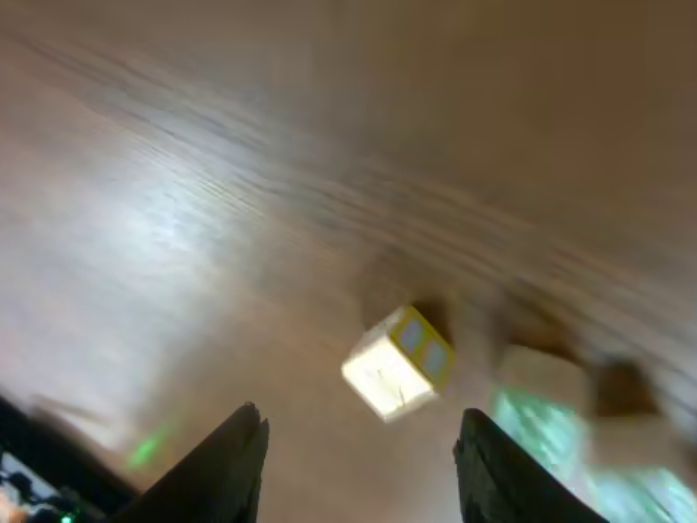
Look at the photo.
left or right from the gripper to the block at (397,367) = right
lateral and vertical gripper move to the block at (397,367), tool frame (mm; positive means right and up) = (15, -47)
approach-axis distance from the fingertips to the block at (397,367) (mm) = 82
